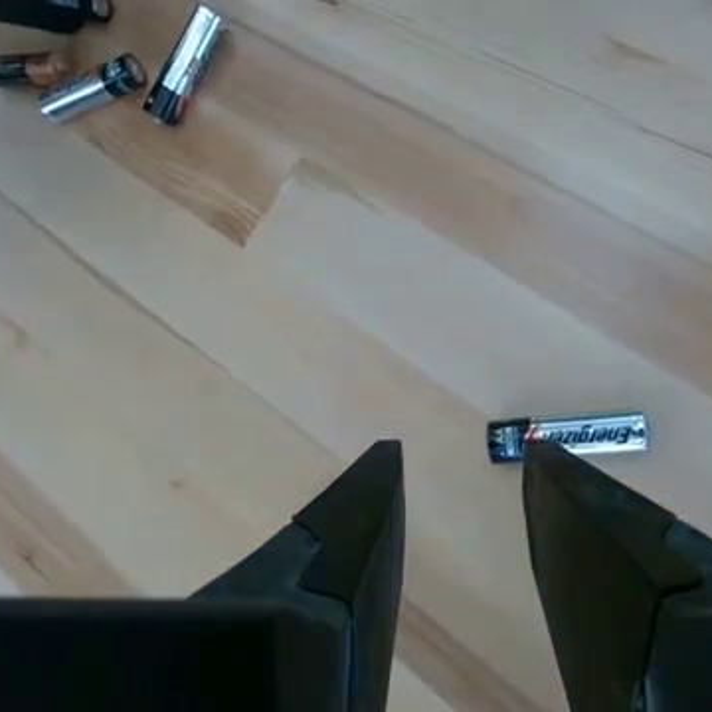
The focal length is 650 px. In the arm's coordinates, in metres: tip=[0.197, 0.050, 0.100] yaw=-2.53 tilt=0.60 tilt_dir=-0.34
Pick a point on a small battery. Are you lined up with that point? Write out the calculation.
Small battery: at (184, 68)
Spot straight below the gripper: (553, 456)
Gap right in the image ≈ -0.142 m
Gap up in the image ≈ 0.157 m
Image right, in the arm's axes = (cos(yaw), sin(yaw)) = (cos(-2.53), sin(-2.53)) = (-0.819, -0.574)
Image up, in the arm's axes = (-sin(yaw), cos(yaw)) = (0.574, -0.819)
Move = gap right * image right + gap up * image up = -0.142 * (-0.819, -0.574) + 0.157 * (0.574, -0.819) = (0.206, -0.047) m
Goal = tip + move = (0.197, 0.050) + (0.206, -0.047) = (0.403, 0.003) m
Distance to move = sqrt(0.206^2 + (-0.047)^2) = 0.211 m
Lined up (within 0.02 m)? 0.211 >= 0.02, so no
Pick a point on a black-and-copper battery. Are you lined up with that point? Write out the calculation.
Black-and-copper battery: at (97, 88)
Spot straight below the gripper: (553, 456)
Gap right in the image ≈ -0.187 m
Gap up in the image ≈ 0.157 m
Image right, in the arm's axes = (cos(yaw), sin(yaw)) = (cos(-2.53), sin(-2.53)) = (-0.819, -0.574)
Image up, in the arm's axes = (-sin(yaw), cos(yaw)) = (0.574, -0.819)
Move = gap right * image right + gap up * image up = -0.187 * (-0.819, -0.574) + 0.157 * (0.574, -0.819) = (0.243, -0.021) m
Goal = tip + move = (0.197, 0.050) + (0.243, -0.021) = (0.440, 0.029) m
Distance to move = sqrt(0.243^2 + (-0.021)^2) = 0.244 m
Lined up (within 0.02 m)? 0.244 >= 0.02, so no
